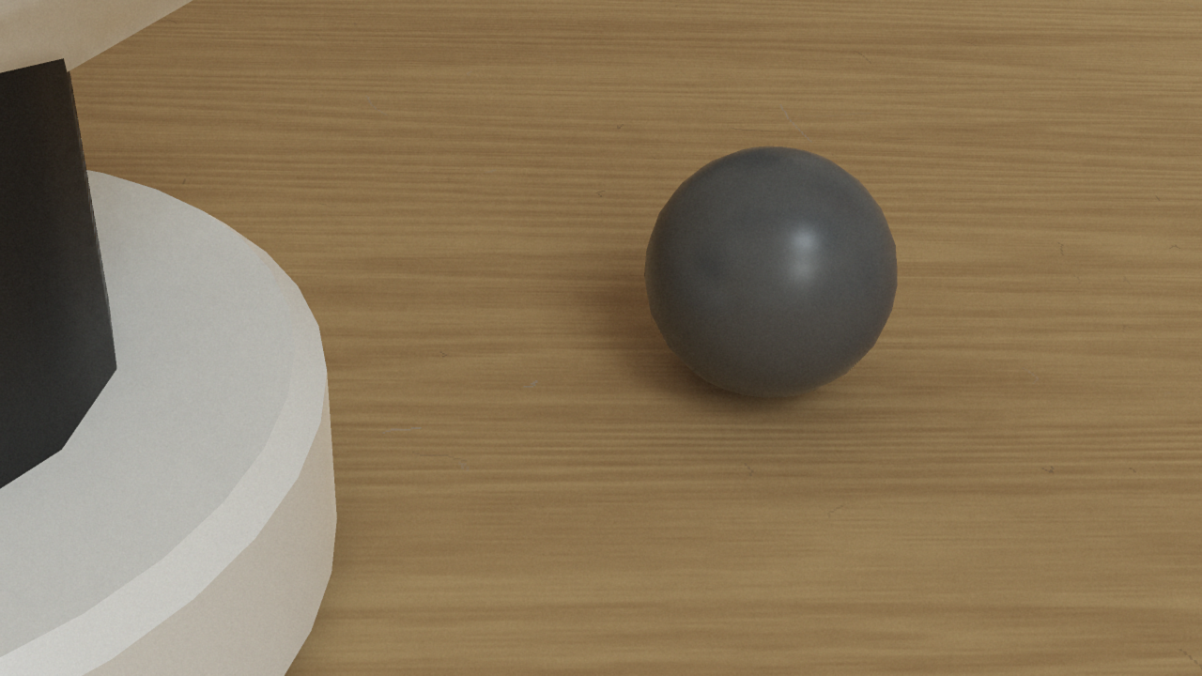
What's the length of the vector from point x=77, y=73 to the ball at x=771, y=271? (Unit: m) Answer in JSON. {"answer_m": 0.20}
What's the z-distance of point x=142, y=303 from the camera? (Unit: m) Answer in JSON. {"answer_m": 0.20}
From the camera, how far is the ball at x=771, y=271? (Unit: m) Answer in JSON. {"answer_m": 0.22}
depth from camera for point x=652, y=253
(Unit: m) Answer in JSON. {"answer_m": 0.23}
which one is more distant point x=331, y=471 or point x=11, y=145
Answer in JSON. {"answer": "point x=331, y=471"}
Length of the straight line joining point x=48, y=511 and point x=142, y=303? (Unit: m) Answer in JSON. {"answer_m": 0.04}
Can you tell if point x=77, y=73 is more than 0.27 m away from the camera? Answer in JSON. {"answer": true}
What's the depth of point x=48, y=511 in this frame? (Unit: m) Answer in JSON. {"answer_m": 0.16}
